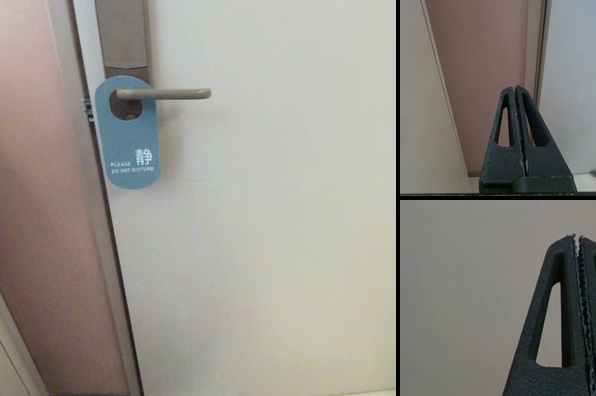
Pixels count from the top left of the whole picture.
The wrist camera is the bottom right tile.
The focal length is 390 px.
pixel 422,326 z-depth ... 66.6 centimeters
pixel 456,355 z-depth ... 70.4 centimeters
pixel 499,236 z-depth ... 53.8 centimeters
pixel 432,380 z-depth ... 75.5 centimeters
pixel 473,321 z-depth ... 64.7 centimeters
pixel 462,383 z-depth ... 75.4 centimeters
